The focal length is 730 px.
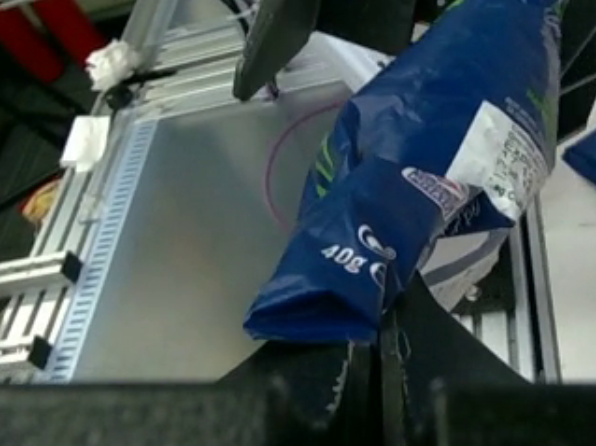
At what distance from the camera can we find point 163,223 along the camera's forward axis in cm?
88.3

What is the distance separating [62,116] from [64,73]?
0.623ft

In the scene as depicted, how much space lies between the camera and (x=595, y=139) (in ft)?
2.242

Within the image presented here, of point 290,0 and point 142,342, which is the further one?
point 142,342

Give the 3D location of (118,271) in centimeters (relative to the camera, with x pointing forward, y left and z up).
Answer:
(86.2, 20.0, -5.3)

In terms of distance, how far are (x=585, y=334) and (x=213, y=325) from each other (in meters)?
0.361

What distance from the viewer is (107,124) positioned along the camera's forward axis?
1.034 meters

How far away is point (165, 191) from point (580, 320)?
518 millimetres

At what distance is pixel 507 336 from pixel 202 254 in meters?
0.354

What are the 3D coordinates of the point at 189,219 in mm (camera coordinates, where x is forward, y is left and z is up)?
(867, 123, 6)

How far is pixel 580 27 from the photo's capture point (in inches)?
9.20

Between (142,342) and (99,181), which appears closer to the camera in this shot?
(142,342)

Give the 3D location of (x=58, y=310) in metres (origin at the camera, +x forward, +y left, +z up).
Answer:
(0.860, 0.263, -0.095)

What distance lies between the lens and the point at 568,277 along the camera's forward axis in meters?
0.633

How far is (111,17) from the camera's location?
2.246 m

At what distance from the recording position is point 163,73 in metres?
1.075

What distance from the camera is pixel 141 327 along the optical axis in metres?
0.798

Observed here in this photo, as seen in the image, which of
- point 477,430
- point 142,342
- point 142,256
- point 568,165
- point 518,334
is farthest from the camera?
point 142,256

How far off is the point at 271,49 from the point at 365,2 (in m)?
0.061

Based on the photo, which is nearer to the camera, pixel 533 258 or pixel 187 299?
pixel 533 258

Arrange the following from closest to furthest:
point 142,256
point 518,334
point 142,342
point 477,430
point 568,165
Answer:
1. point 477,430
2. point 518,334
3. point 568,165
4. point 142,342
5. point 142,256

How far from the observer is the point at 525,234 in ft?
2.221

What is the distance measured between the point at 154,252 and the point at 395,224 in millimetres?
753
